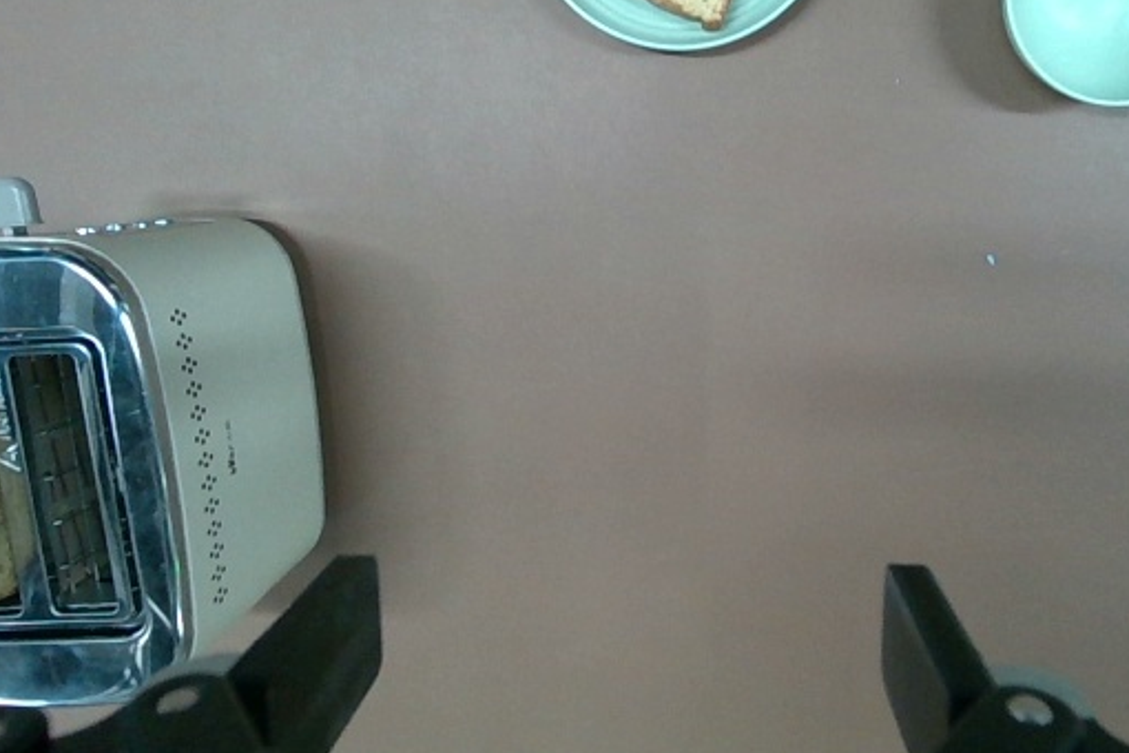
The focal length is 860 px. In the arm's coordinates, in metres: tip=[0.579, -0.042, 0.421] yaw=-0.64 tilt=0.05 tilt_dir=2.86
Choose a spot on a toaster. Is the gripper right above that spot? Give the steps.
Toaster: at (140, 348)
Going straight down, the gripper lands at: (703, 311)
Offset right in the image ≈ -0.278 m
Offset up in the image ≈ 0.008 m, ignoring height (the point only appears below the landing spot because of the viewpoint)
Image right, in the arm's axes = (cos(yaw), sin(yaw)) = (cos(-0.64), sin(-0.64)) = (0.802, -0.597)
Image up, in the arm's axes = (-sin(yaw), cos(yaw)) = (0.597, 0.802)
Move = offset right × image right + offset up × image up = -0.278 × (0.802, -0.597) + 0.008 × (0.597, 0.802) = (-0.218, 0.172) m
New position = tip + move = (0.579, -0.042) + (-0.218, 0.172) = (0.361, 0.130) m
Distance to move = √((-0.218)² + 0.172²) = 0.278 m
Lined up (within 0.02 m)? 0.278 ≥ 0.02, so no
